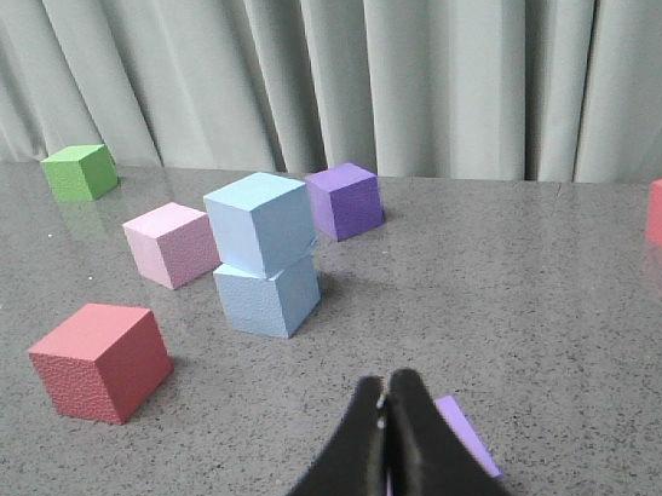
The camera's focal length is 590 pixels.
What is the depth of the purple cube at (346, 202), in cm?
66.4
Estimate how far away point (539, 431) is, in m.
0.387
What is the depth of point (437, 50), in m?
0.724
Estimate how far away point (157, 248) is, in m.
0.570
